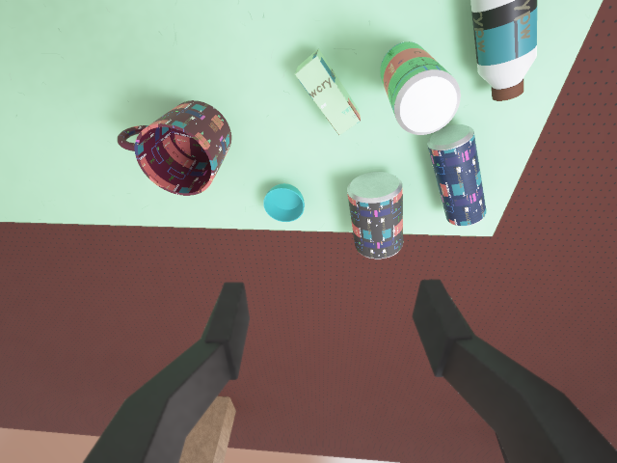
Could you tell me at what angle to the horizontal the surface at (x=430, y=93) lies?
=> ~0°.
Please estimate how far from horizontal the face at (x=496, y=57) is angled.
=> ~36°.
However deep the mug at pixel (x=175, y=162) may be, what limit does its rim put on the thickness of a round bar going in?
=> ~0.09 m.
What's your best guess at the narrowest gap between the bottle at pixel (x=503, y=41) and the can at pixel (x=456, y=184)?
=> ~0.04 m.
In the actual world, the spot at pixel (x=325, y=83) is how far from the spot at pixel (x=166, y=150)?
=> ~0.23 m.
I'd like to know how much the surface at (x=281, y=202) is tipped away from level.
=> ~1°.
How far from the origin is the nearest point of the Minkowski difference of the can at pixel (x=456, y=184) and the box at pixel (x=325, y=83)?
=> ~0.09 m.
